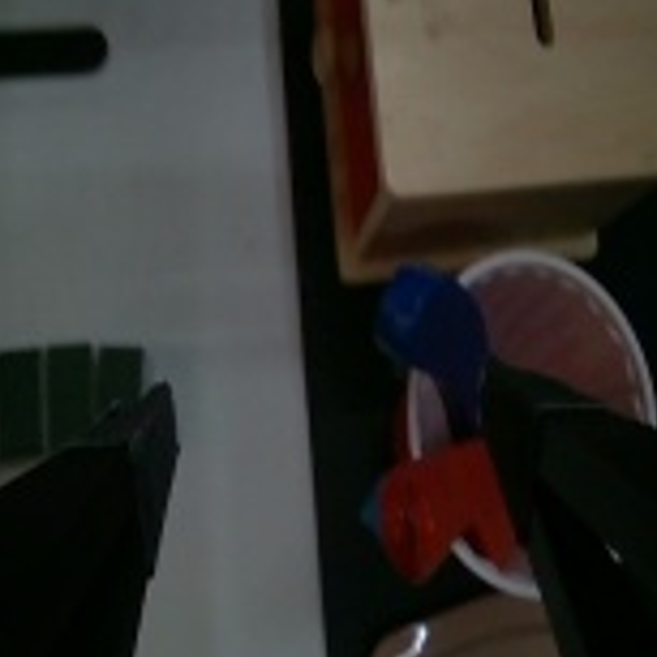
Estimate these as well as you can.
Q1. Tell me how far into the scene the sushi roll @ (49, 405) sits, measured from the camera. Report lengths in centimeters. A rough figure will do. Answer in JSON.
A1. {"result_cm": 32}

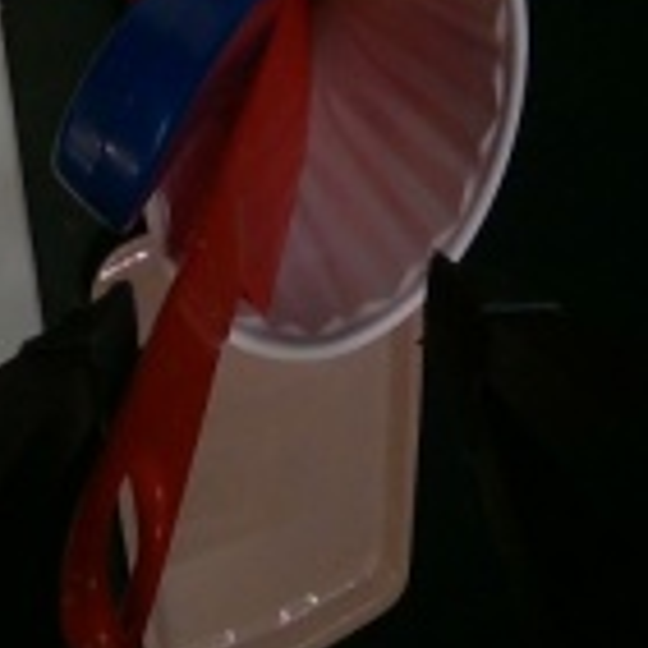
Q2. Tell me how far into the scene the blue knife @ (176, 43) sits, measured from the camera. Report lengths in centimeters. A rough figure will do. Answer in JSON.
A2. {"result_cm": 11}

